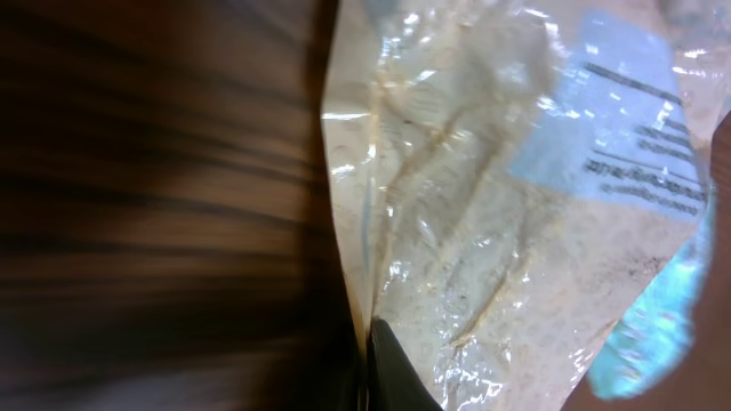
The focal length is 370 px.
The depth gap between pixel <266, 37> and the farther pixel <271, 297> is 2.2 cm.
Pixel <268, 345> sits 9.1 cm from the camera.
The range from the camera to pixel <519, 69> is 10.8 cm.
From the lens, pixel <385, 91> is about 8.8 cm away.
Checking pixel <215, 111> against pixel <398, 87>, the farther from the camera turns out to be pixel <398, 87>.
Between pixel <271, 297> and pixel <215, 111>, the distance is 4.4 cm.
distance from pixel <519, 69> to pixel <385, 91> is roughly 4.6 cm
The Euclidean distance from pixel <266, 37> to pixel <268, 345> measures 7.0 cm.
